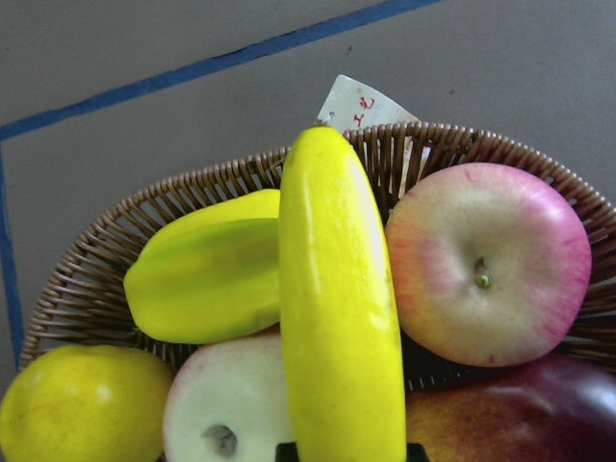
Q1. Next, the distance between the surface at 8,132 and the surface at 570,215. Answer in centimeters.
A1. 33.1 cm

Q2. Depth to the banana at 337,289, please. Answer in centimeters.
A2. 12.0 cm

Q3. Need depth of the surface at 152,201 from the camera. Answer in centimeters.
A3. 22.8 cm

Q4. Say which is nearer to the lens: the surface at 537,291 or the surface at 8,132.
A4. The surface at 537,291

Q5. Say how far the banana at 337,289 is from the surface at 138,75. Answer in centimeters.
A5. 23.4 cm

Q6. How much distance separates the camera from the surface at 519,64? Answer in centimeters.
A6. 24.9 cm

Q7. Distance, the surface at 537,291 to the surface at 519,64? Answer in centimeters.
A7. 15.1 cm

